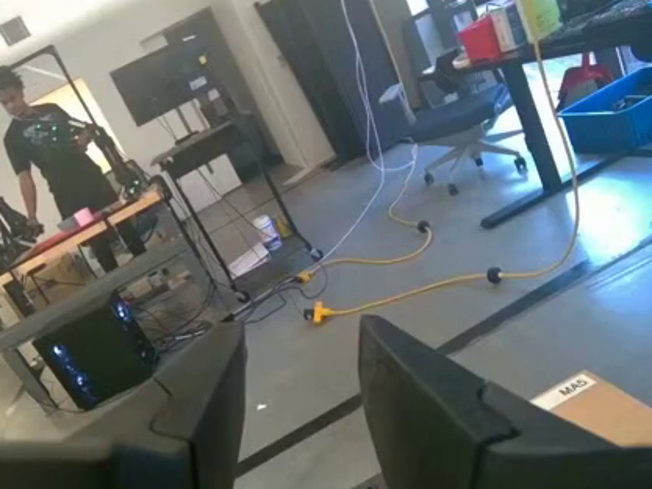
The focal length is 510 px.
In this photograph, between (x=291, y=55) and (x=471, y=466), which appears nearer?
(x=471, y=466)

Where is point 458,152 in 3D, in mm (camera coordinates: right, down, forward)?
(800, -566, 3243)

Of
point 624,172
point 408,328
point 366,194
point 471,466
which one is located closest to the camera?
point 471,466

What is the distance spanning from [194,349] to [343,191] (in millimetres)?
3922

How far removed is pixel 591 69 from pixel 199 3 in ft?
10.72

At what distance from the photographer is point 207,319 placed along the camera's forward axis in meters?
2.85

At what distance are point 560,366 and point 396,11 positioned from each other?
118.46 inches

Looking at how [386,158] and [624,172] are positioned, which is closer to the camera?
[624,172]

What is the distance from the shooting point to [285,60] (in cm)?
459.3

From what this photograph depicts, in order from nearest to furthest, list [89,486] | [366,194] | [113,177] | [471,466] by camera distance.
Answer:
[89,486] → [471,466] → [113,177] → [366,194]

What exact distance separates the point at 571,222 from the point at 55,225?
2.55m

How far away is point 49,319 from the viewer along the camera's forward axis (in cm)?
245.8

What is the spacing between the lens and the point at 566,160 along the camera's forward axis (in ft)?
8.84

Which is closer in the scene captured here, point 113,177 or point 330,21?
point 113,177

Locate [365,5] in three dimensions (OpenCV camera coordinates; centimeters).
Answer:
(28.3, -181.4, 391.3)

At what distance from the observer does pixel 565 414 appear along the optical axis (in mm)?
322

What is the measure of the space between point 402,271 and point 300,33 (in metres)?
2.73

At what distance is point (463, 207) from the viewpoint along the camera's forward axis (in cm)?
281.6

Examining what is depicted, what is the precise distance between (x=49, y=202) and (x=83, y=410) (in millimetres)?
1169

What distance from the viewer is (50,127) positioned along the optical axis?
2.68 meters

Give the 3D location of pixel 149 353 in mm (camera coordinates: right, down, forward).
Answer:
(-969, 600, 2655)

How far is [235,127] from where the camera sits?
280.1 cm

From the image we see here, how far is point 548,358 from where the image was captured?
5.195ft
